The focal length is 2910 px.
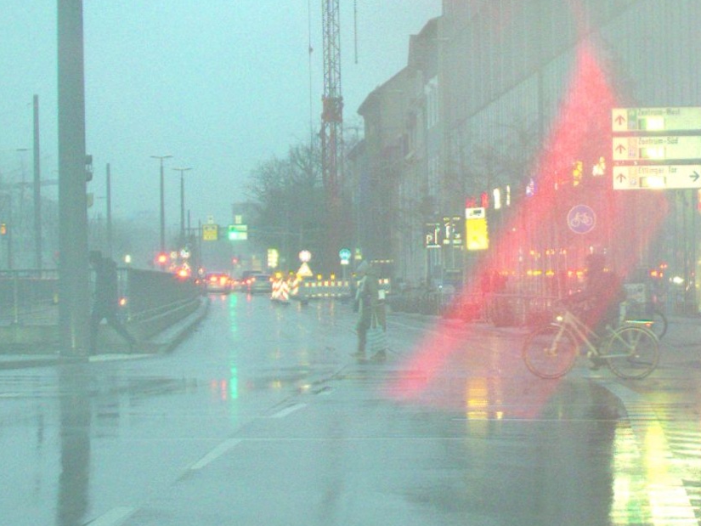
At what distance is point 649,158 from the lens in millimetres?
56734

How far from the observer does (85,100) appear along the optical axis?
150ft

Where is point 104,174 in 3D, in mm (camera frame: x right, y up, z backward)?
(-3872, 1385, -45906)

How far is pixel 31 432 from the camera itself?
131 ft

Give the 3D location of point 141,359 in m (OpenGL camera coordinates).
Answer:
(-3.19, -1.45, -44.53)

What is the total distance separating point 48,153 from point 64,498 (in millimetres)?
4675

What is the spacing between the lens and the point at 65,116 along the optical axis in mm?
39942

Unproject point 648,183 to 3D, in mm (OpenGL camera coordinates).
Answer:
(5818, 1527, -56772)

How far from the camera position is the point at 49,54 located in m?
39.8

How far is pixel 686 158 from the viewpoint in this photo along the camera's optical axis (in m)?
56.6

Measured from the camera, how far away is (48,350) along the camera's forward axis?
46210 millimetres

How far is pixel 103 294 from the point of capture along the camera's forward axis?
45.8m

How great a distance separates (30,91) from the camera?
3988cm

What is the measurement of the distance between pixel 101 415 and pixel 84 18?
8.48 metres

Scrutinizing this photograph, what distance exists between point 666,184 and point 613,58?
266cm
